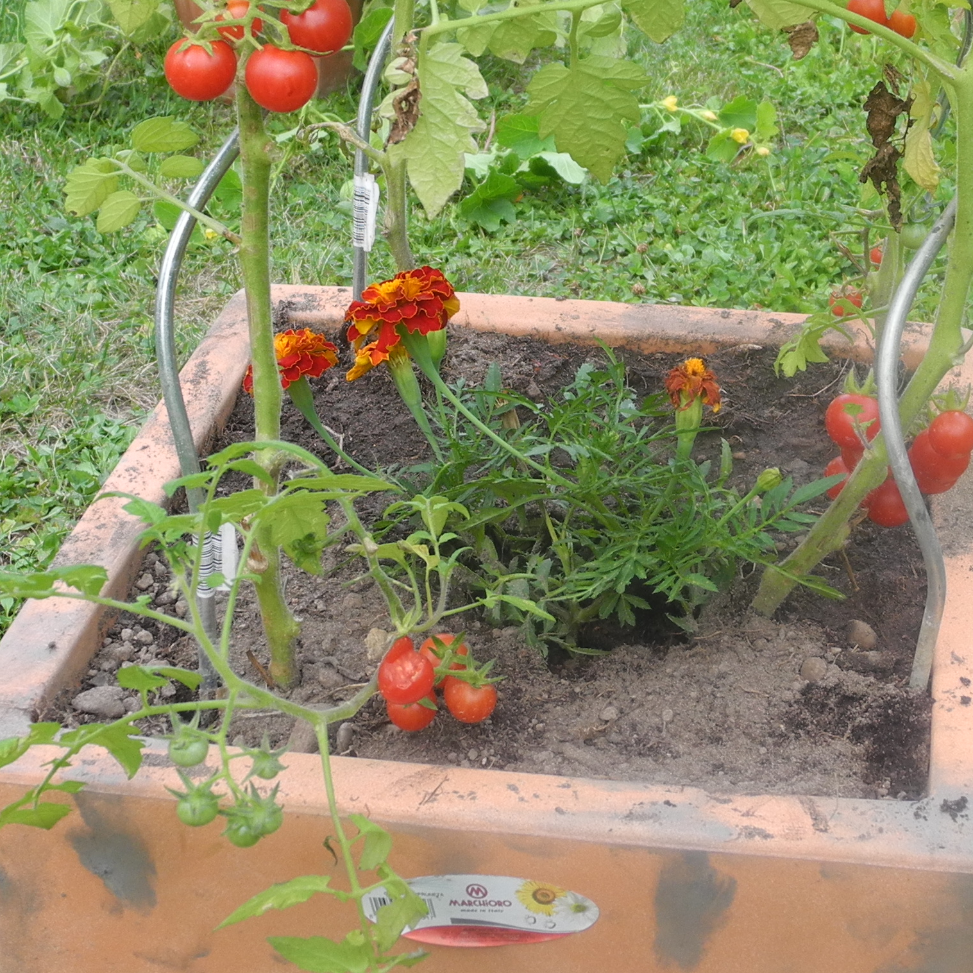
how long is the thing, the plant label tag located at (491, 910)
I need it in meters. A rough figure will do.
Roughly 0.09 m.
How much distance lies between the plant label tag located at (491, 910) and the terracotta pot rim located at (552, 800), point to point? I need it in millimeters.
Roughly 49 mm.
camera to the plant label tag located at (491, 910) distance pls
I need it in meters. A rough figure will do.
Roughly 0.84 m.
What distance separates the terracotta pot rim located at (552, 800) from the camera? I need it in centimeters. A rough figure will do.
Roughly 85 cm.
